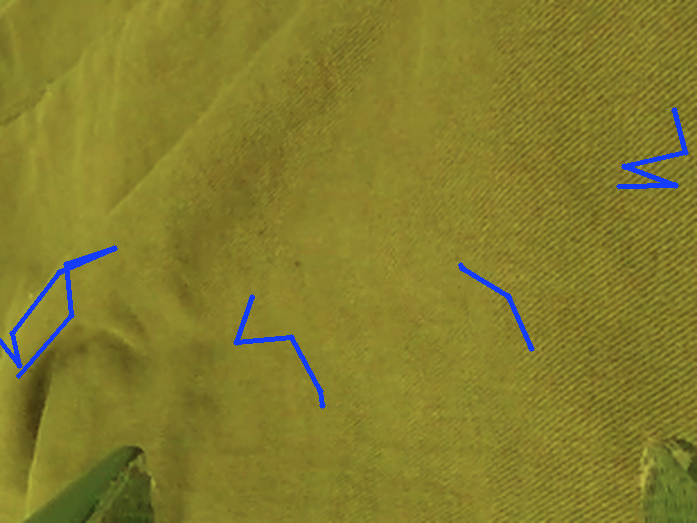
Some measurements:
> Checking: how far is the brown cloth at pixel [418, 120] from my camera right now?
240 mm
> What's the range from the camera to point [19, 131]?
401 mm
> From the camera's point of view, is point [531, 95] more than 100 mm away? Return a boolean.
true
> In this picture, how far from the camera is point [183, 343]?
302 mm
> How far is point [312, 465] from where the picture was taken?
273 mm
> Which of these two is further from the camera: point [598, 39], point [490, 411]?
point [490, 411]
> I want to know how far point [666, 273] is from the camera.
195 mm
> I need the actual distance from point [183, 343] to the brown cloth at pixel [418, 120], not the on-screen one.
117 mm
